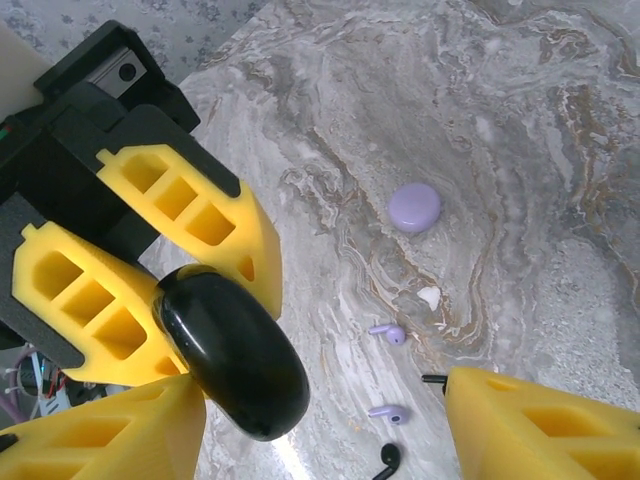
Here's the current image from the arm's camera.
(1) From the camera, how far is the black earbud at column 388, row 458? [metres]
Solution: 0.298m
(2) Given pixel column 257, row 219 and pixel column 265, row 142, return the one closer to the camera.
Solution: Pixel column 257, row 219
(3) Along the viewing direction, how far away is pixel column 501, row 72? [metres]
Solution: 0.407m
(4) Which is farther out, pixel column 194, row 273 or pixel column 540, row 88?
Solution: Pixel column 540, row 88
